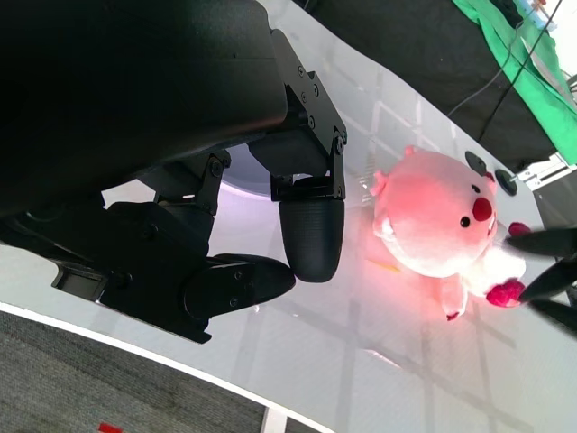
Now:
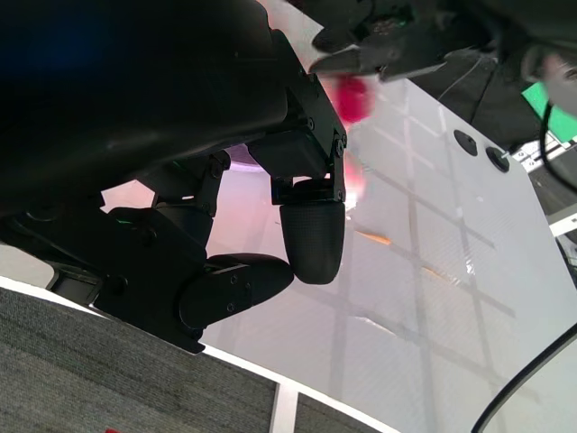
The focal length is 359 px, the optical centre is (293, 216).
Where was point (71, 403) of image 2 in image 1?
[67, 396]
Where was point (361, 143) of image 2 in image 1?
[375, 166]
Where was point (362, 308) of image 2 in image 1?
[370, 340]
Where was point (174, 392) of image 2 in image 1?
[169, 389]
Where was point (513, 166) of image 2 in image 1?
[520, 189]
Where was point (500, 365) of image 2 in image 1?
[499, 398]
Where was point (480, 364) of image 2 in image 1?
[480, 397]
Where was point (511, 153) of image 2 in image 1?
[518, 173]
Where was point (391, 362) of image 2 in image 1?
[396, 395]
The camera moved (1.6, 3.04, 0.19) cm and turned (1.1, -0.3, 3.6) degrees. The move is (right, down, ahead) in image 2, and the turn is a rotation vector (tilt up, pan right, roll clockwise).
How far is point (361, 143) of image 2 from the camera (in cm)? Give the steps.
In image 1: (375, 166)
Lens distortion: small
With the camera's turn undone = (375, 166) rotated by (-1.1, 0.3, -3.6) degrees = (374, 168)
Parallax in y = 168 - 143 = 25 px
Pixels from centre = 168 - 216 = -48 px
Depth = (focal length * move down - pixels from centre * move ahead) / parallax = (359 * 3.04 - (-48) * 0.19) / 25 = (1091.36 - (-9.12)) / 25 = 1100.48 / 25 = 44.0 cm
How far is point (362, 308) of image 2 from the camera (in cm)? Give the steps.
In image 1: (370, 340)
Lens distortion: small
With the camera's turn undone = (370, 340) rotated by (-1.1, 0.3, -3.6) degrees = (380, 343)
Parallax in y = 343 - 308 = 35 px
Pixels from centre = 343 - 216 = 127 px
Depth = (focal length * move down - pixels from centre * move ahead) / parallax = (359 * 3.04 - 127 * 0.19) / 35 = (1091.36 - 24.13) / 35 = 1067.23 / 35 = 30.5 cm
